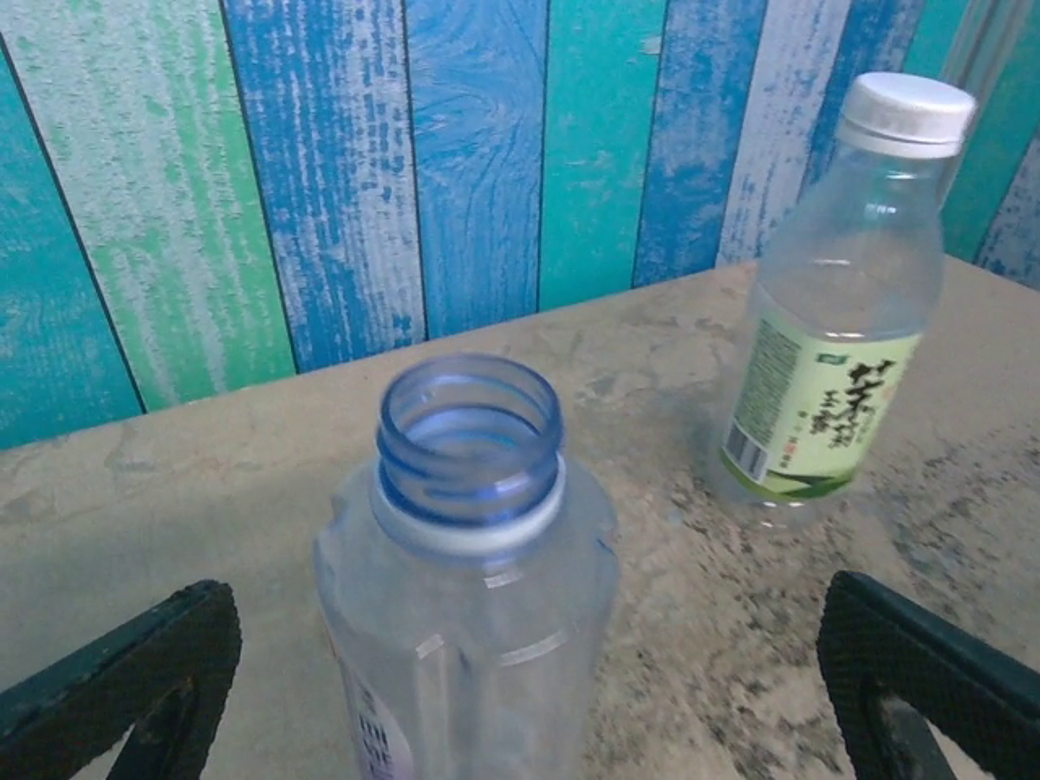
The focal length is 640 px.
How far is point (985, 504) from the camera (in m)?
0.341
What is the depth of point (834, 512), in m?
0.329
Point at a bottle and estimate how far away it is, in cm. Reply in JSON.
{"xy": [847, 285], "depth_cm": 23.6}
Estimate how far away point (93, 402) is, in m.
0.377
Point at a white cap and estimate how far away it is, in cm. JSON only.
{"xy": [901, 114], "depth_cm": 20.8}
